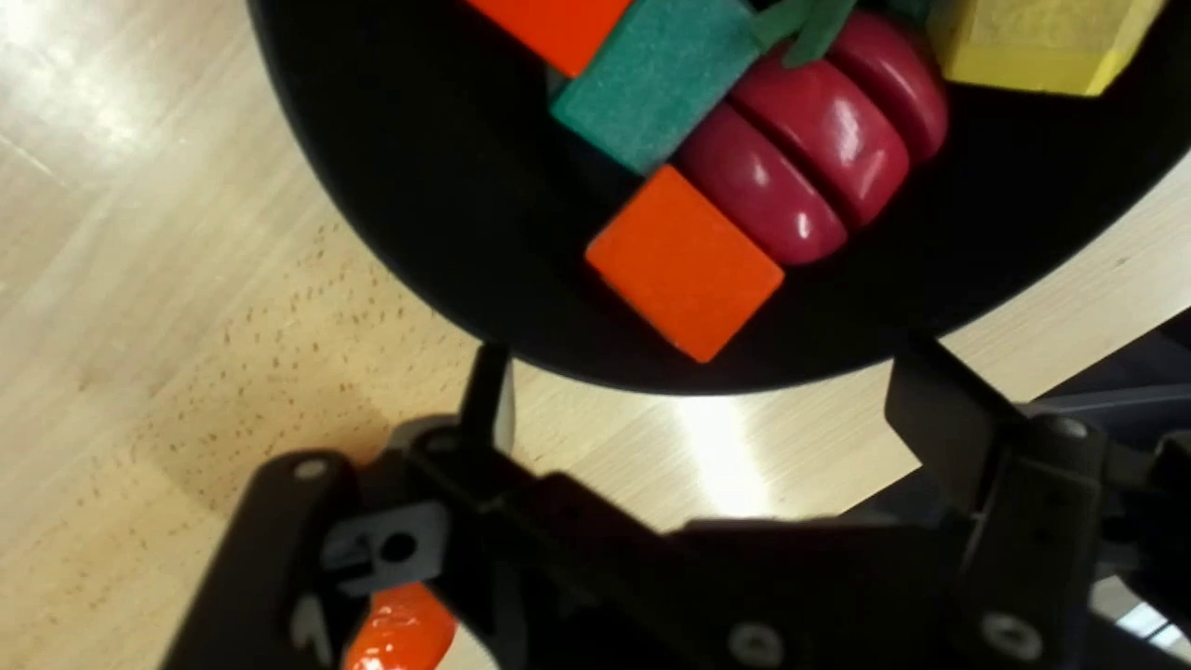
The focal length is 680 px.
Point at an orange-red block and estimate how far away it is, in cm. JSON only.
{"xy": [689, 271], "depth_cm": 14.8}
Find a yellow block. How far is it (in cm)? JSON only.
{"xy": [1023, 45], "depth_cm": 12.7}
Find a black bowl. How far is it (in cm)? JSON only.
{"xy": [477, 196], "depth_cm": 15.8}
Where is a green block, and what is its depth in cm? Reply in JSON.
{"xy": [680, 49], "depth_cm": 13.2}
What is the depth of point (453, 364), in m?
0.226
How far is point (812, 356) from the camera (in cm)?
16.1
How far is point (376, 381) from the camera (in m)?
0.226
